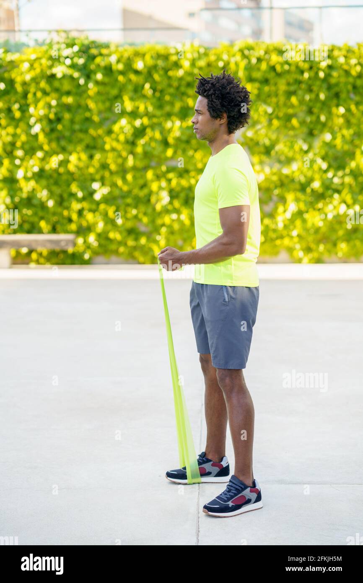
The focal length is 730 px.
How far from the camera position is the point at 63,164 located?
11.1 m

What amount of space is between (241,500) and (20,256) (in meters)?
9.13

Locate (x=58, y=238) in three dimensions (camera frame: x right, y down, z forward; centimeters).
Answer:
(-183, -79, 1082)

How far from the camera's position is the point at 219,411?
3334 millimetres

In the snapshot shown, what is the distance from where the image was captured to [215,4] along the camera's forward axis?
31.0 meters

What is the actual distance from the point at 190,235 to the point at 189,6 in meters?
33.0

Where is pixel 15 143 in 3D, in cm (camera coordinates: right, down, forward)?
(-255, -228, 1119)

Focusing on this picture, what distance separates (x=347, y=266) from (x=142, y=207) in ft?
10.7

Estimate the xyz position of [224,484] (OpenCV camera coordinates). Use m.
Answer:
(0.20, 0.88, 3.32)

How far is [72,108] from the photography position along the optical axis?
36.3 feet

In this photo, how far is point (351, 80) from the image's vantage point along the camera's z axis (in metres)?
10.8

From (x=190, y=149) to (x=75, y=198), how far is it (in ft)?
6.29

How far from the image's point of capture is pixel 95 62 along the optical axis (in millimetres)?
10875

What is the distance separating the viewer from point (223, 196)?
2.92 metres

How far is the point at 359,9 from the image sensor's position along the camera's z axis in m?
11.2

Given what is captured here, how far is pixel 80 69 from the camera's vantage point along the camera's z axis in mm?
10938

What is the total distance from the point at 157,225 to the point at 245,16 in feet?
12.8

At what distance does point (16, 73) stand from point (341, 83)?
4.91 meters

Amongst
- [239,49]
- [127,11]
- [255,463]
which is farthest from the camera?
[127,11]

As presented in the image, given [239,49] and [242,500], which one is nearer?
[242,500]

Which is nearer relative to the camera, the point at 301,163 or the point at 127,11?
the point at 301,163
